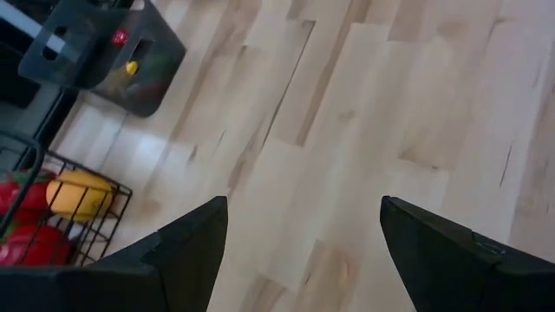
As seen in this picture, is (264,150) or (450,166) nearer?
(450,166)

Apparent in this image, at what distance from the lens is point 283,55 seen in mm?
332

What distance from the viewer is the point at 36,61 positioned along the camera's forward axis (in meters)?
0.396

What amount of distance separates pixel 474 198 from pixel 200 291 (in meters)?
0.222

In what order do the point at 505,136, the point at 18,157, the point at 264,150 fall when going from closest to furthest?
the point at 505,136
the point at 264,150
the point at 18,157

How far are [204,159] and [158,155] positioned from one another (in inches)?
2.79

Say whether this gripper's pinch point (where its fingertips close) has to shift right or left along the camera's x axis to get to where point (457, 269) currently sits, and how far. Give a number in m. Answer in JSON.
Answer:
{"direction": "right", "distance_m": 0.033}

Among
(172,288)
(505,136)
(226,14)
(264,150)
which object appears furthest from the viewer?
(226,14)

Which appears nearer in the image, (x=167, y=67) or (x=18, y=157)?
(x=167, y=67)

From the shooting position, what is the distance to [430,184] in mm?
232

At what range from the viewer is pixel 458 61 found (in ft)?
0.843

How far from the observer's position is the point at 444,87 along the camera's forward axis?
25.3 centimetres

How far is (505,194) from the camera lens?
0.211 metres

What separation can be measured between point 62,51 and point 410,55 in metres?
0.482

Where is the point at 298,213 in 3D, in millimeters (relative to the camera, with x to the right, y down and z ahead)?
(18, 51, 263)

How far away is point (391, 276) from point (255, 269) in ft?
0.388

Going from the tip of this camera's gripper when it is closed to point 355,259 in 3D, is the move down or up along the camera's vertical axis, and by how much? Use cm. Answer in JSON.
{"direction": "down", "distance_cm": 6.5}

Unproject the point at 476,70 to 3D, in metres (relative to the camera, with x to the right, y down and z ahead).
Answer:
(0.176, -0.079, 0.248)

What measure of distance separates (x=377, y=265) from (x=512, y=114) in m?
0.166

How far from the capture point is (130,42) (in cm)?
31.6

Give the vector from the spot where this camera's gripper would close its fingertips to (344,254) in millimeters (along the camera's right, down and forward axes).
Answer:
(45, 62, 128)

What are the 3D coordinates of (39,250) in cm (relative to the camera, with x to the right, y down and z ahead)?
(-26.0, 9.9, 30.0)

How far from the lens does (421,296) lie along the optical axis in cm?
8.2

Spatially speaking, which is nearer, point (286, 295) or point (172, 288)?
point (172, 288)

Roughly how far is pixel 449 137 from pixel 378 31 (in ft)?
0.449

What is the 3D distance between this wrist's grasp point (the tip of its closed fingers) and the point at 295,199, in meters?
0.161

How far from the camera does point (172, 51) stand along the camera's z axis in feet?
1.226
